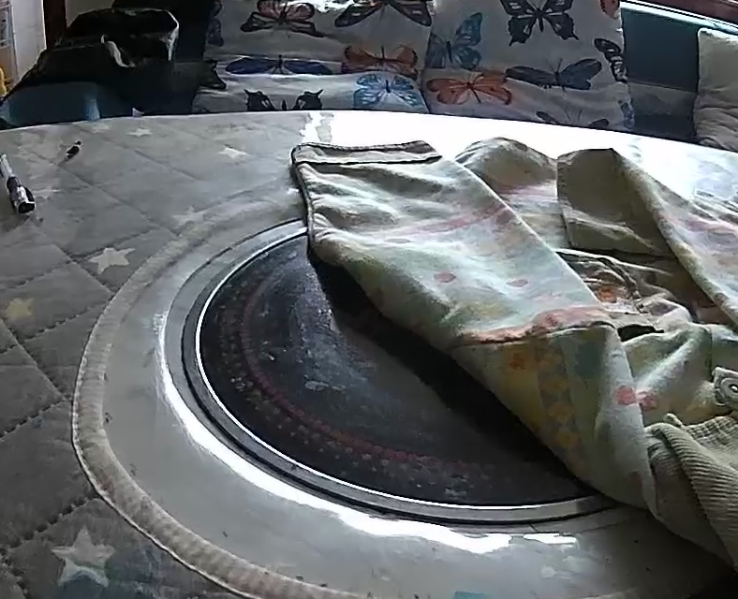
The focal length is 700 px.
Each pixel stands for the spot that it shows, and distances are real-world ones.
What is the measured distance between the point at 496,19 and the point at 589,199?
157.4 cm

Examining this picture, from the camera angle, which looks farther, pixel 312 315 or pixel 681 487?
pixel 312 315

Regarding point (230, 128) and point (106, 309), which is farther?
point (230, 128)

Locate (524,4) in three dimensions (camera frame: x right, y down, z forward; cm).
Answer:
(40.8, -84.1, 178.6)

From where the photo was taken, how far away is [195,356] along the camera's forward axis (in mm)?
285

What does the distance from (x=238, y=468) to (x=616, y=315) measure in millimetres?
188

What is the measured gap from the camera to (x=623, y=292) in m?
0.34

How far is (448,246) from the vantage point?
352 millimetres

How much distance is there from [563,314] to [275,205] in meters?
0.21

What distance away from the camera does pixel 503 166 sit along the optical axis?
0.45 metres

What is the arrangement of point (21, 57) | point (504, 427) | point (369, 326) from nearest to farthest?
point (504, 427)
point (369, 326)
point (21, 57)

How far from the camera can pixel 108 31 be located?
1434 mm

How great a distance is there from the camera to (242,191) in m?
0.43

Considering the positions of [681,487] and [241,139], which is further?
[241,139]

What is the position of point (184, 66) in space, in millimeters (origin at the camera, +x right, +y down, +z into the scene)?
(-477, -620, 1701)

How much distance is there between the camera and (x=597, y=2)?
5.830 ft

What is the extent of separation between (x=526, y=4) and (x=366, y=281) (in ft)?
5.71

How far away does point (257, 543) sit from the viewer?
0.648 feet

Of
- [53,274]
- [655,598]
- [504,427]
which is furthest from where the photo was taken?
[53,274]

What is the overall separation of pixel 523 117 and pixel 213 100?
2.610 feet

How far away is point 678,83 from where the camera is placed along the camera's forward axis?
1.92 meters

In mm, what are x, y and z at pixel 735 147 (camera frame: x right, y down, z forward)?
(1029, -486, 1782)

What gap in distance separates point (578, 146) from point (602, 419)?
1.286 ft
